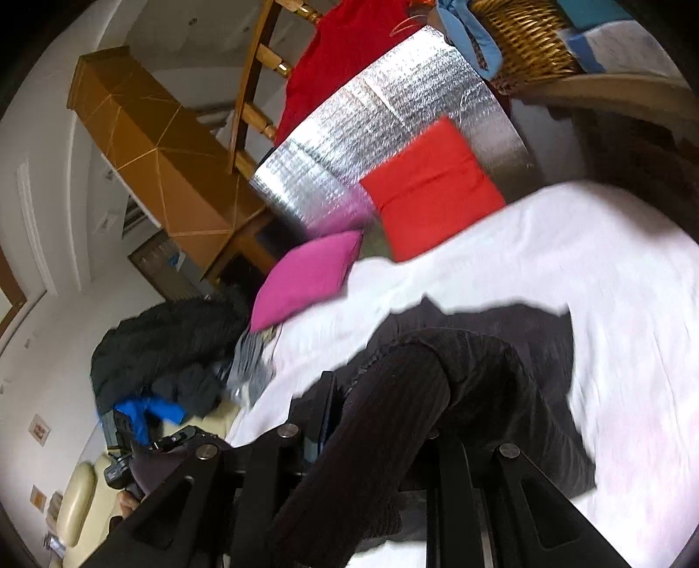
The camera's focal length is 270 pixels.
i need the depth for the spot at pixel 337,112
732 millimeters
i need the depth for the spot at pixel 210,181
941 millimeters
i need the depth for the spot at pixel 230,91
2003 millimeters
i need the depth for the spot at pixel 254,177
966 millimeters
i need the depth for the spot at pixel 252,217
1039 millimeters
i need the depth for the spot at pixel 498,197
621 millimeters
